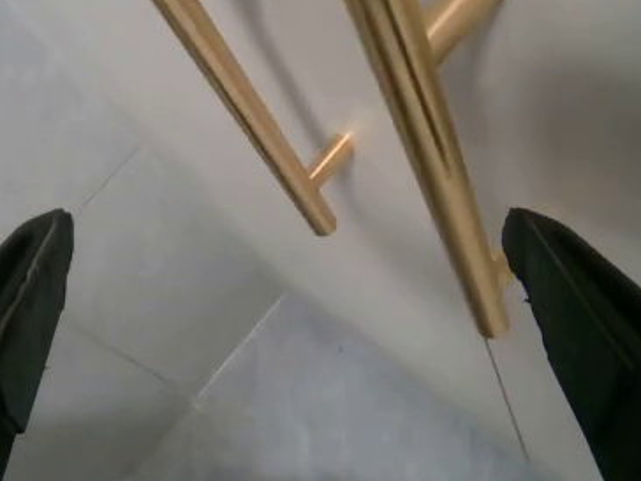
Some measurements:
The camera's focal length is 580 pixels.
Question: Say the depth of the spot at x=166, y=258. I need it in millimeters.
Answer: 718

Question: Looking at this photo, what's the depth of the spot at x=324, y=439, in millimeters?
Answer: 790

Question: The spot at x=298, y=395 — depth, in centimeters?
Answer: 83.3

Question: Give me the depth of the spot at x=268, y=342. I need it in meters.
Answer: 0.891

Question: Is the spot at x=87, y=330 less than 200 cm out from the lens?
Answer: yes

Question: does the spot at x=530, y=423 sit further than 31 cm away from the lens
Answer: yes

